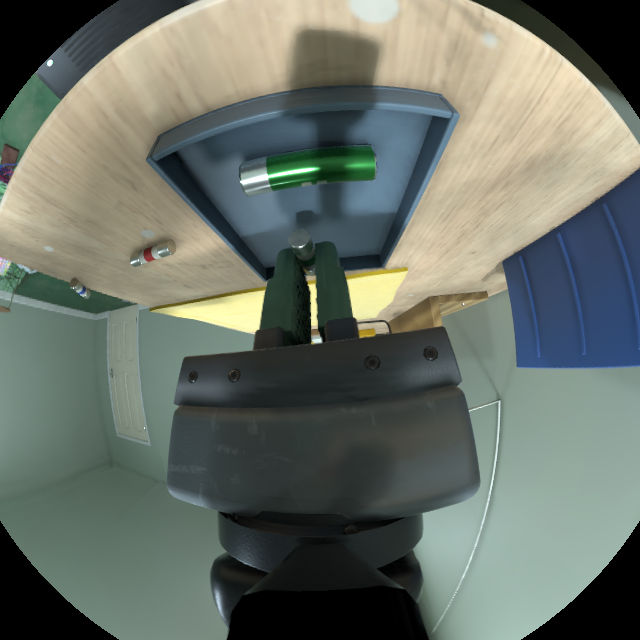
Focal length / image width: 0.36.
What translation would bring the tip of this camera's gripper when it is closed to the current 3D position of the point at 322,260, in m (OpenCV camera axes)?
(0.006, 0.001, -0.026)

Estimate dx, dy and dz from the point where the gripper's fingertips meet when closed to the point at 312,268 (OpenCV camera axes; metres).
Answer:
(0.000, 0.000, -0.006)

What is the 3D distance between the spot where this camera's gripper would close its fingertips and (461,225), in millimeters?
115

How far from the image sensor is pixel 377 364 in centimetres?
6.2

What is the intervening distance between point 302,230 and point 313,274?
1.41 inches

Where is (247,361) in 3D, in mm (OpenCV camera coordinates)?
(-24, 13, 71)

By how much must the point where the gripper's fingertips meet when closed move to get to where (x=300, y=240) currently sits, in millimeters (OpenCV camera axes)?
(-4, -7, -32)

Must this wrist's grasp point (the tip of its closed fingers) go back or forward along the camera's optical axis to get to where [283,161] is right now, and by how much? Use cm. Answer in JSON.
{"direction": "back", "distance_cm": 6.3}

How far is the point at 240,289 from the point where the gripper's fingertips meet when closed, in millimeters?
138

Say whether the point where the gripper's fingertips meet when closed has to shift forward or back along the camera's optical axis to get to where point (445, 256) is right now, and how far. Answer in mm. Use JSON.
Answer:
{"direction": "forward", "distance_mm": 65}

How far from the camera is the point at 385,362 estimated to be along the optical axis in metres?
0.062

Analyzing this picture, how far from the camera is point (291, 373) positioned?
6.6cm

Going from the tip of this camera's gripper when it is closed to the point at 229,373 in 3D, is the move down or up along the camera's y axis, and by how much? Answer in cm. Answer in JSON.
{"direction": "down", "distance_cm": 4.6}

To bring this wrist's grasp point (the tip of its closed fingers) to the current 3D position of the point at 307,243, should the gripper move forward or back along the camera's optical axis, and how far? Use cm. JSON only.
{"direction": "back", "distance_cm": 3.2}

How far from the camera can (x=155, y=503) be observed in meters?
1.606

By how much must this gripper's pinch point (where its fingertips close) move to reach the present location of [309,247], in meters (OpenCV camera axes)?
(0.000, -0.005, -0.028)

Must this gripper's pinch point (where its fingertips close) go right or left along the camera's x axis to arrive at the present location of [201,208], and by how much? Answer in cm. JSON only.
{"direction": "left", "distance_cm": 4.7}

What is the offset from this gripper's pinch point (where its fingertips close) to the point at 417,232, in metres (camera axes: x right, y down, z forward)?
(0.075, -0.035, 0.019)
